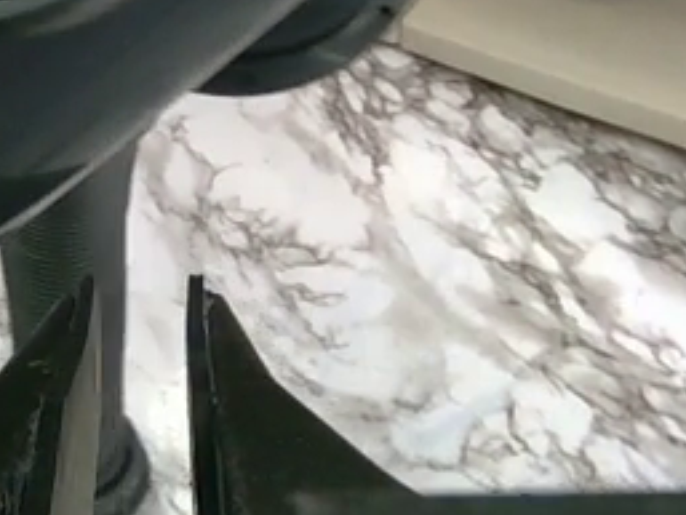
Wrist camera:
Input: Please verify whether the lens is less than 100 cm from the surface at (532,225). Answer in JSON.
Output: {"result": true}
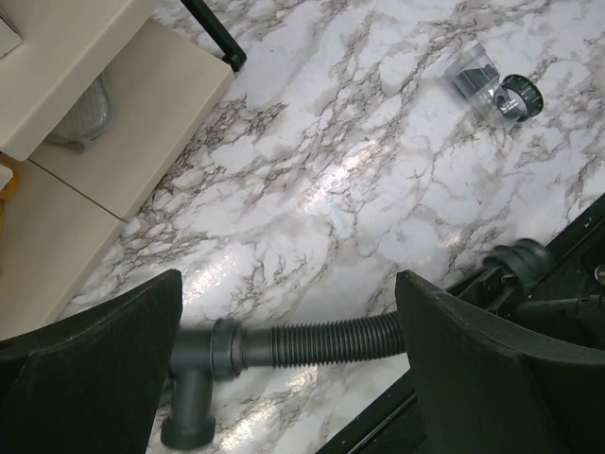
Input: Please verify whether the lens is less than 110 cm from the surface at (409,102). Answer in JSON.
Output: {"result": true}
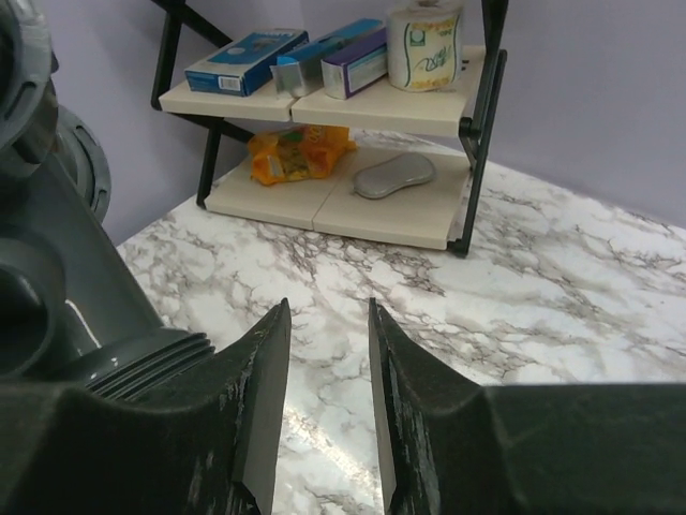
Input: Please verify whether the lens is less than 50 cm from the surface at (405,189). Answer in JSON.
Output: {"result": false}
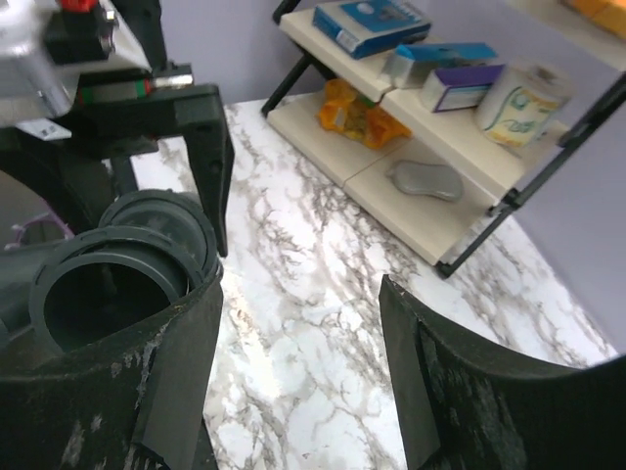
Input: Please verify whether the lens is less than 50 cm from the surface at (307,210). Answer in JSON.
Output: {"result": false}
